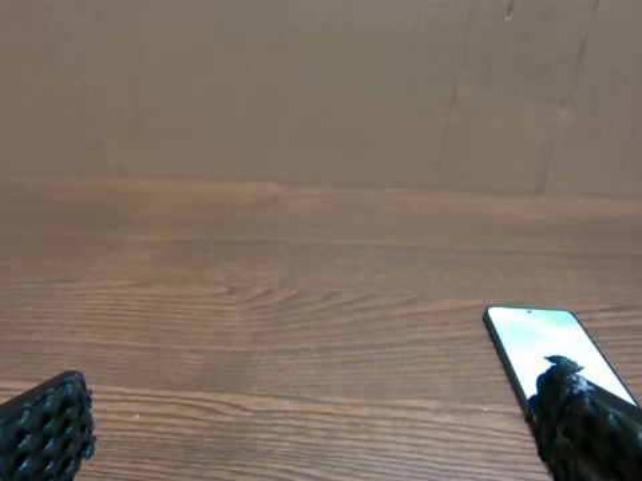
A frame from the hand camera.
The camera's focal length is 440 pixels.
Question: Does the phone at <532, 333> sit on the left-hand side of the gripper in this picture?
A) No
B) Yes
Answer: A

Question: Can you tell how far the phone at <532, 333> is from the camera?
A) 13.6 inches
B) 4.8 inches
C) 8.1 inches
D) 2.8 inches
Answer: A

